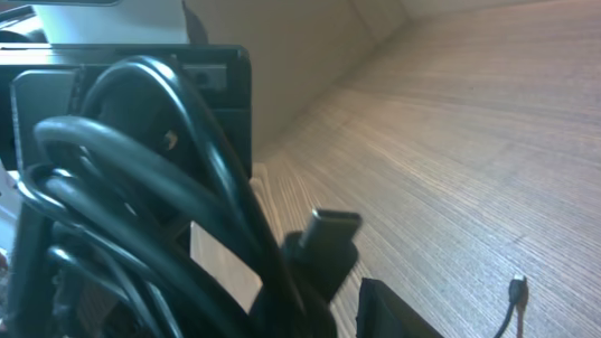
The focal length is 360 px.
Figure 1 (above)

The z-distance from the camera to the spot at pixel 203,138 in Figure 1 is 7.6 cm.
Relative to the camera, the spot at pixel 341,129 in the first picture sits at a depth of 74.6 cm.
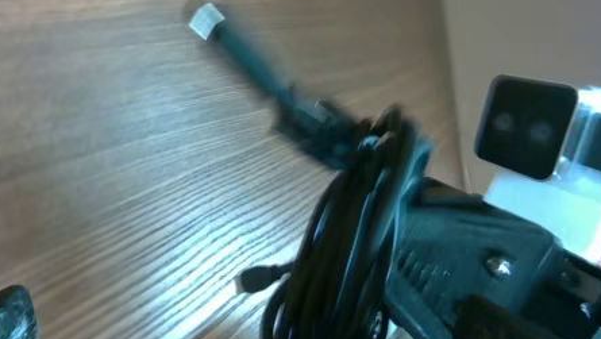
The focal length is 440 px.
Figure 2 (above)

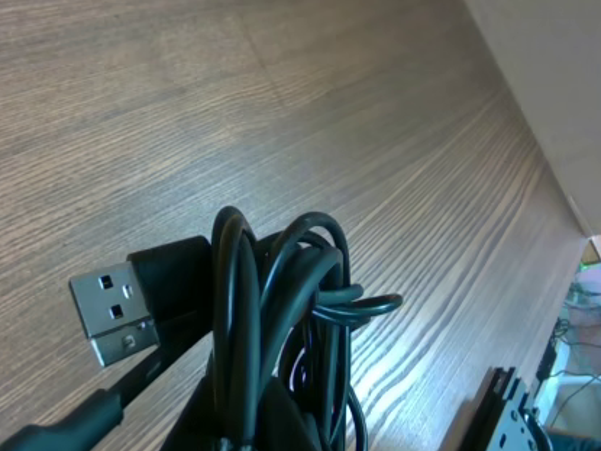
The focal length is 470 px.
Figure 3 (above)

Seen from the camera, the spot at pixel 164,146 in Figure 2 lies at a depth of 30.6 cm.
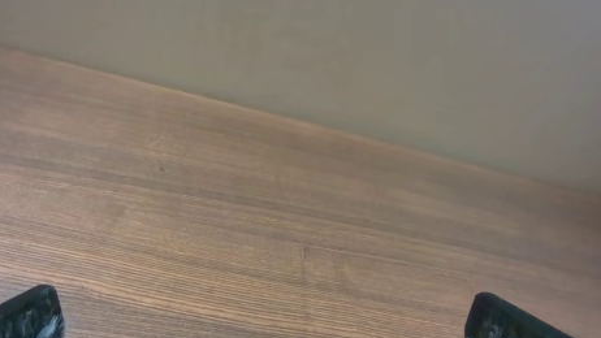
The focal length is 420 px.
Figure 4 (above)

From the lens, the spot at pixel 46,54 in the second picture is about 23.8 cm away.
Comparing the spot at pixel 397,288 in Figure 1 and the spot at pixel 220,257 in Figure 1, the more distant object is the spot at pixel 220,257 in Figure 1.
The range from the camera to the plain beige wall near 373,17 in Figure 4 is 58.1 cm.
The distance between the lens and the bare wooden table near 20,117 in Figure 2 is 22.8 cm.
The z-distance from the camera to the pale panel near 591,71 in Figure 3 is 71.4 cm.
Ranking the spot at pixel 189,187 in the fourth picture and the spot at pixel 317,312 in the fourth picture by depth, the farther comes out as the spot at pixel 189,187 in the fourth picture.
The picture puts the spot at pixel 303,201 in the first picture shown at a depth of 63.0 cm.
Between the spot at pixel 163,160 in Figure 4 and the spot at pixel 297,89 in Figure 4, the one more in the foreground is the spot at pixel 163,160 in Figure 4.
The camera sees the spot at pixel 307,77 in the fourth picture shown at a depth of 61.9 cm.
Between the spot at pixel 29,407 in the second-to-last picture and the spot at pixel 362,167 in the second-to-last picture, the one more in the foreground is the spot at pixel 29,407 in the second-to-last picture.
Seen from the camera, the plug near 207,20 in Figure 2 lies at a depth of 33.7 cm.
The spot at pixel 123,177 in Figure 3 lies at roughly 29.9 cm from the camera.
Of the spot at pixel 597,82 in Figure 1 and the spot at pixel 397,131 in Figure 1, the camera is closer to the spot at pixel 597,82 in Figure 1.
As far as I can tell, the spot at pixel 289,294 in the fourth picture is 33.8 cm from the camera.
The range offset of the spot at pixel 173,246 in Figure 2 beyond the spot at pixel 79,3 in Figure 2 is 6.1 cm.
